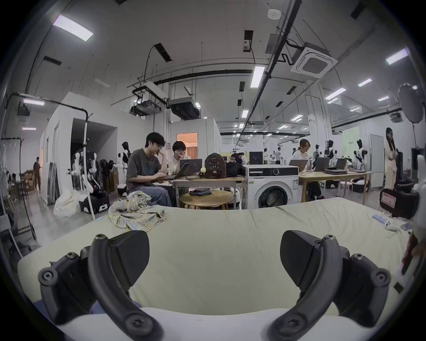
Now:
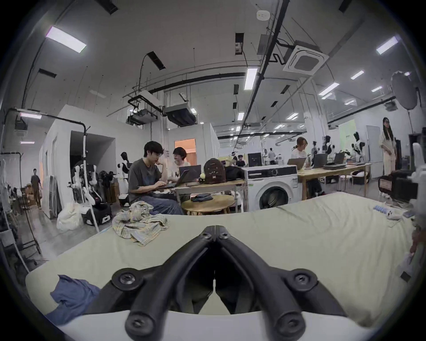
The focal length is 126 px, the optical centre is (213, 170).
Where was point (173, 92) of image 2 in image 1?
[178, 85]
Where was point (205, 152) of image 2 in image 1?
[206, 147]
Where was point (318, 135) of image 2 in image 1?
[321, 139]
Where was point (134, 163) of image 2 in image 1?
[134, 152]
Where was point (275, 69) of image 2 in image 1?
[282, 69]
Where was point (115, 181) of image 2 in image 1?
[114, 170]
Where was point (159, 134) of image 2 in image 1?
[162, 126]
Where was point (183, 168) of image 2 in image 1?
[183, 161]
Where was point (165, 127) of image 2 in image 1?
[168, 120]
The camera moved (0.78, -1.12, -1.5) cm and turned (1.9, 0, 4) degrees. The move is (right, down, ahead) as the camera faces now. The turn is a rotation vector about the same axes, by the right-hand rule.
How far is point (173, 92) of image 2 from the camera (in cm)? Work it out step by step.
In image 1: (178, 85)
Lens distortion: too large to triangulate
Depth by eye ~ 539.4 cm
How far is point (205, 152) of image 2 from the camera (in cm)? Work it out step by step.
In image 1: (206, 147)
Lens distortion: small
Corrected for the turn = (206, 147) rotated by (-1.9, 0, -4) degrees = (205, 152)
Parallax in x = 205 - 205 = 0 px, too small to triangulate
Depth by eye ~ 616.1 cm
